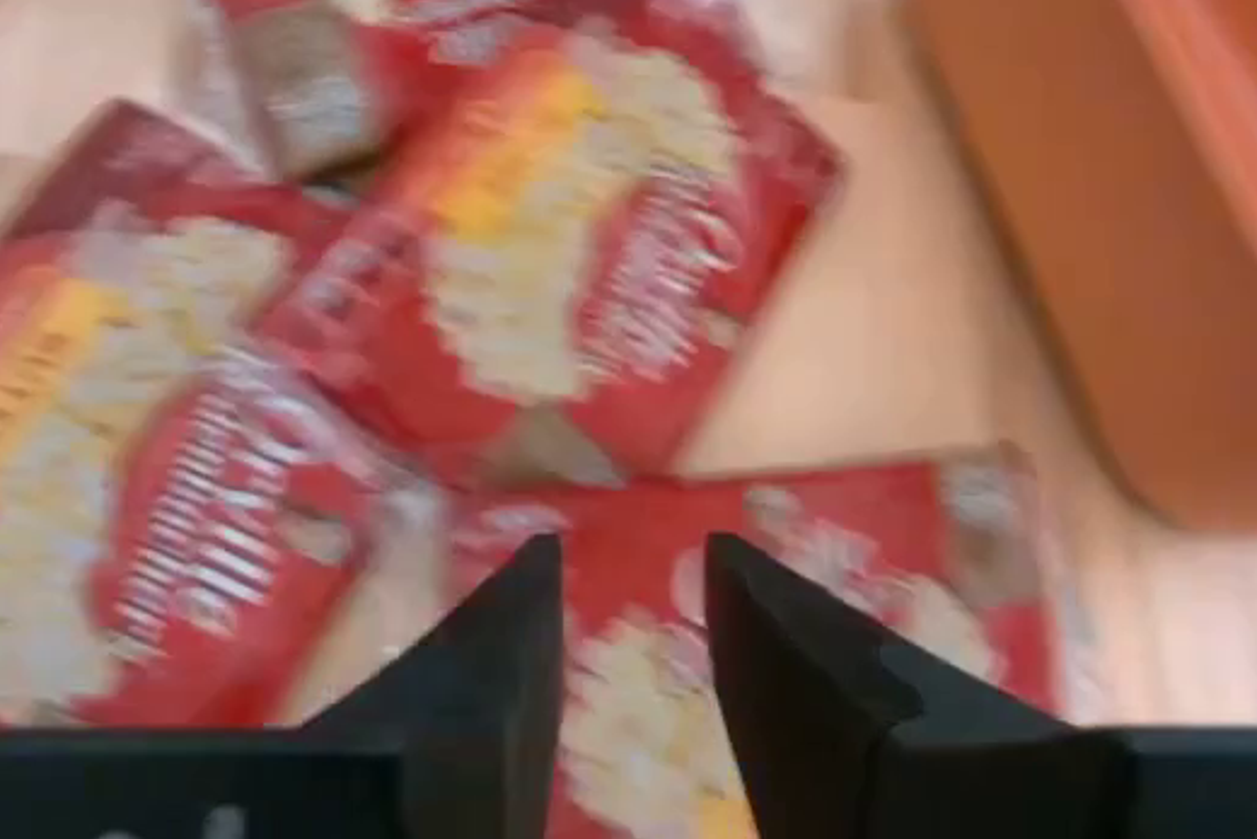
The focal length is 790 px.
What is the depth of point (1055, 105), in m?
0.23
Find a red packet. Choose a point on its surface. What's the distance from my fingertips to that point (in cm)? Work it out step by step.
Where the fingertips would meet: pixel (647, 560), depth ≈ 10.9 cm
Red packet: pixel (520, 313), depth ≈ 21.0 cm
Forward = object depth - fingertip depth = 21.0 - 10.9 = 10.1 cm
Right of the fingertips ≈ -2.4 cm
Down from the fingertips ≈ -4.9 cm
Total distance = √(forward² + right² + down²) = √(10.1² + (-2.4)² + (-4.9)²) = 11.5 cm
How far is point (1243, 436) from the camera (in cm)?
20.2
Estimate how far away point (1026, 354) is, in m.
0.25
